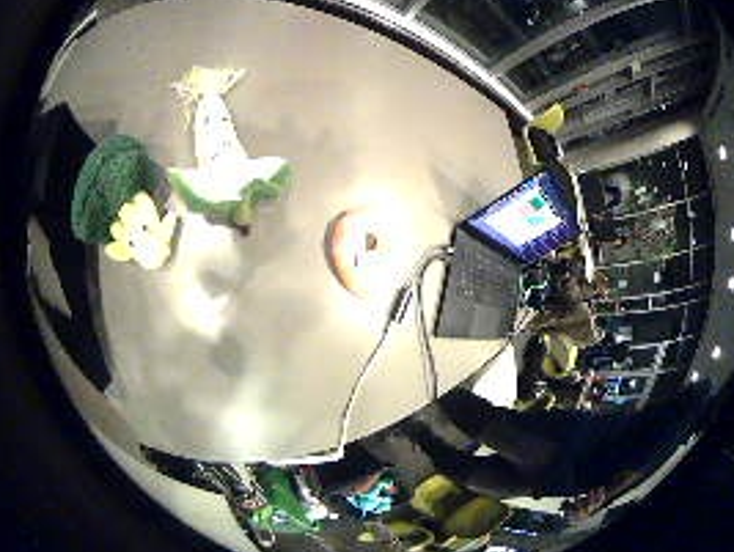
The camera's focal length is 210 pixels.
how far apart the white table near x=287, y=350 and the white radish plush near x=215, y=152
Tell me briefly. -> Roughly 27.7 cm in a straight line.
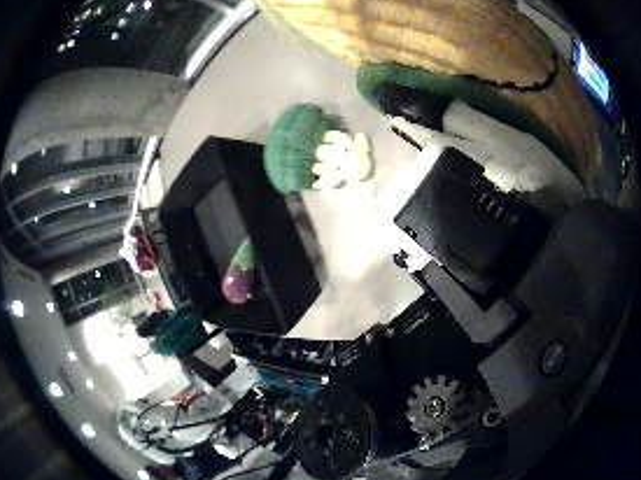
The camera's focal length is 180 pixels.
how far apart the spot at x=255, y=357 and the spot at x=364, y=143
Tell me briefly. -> Roughly 78.8 cm in a straight line.
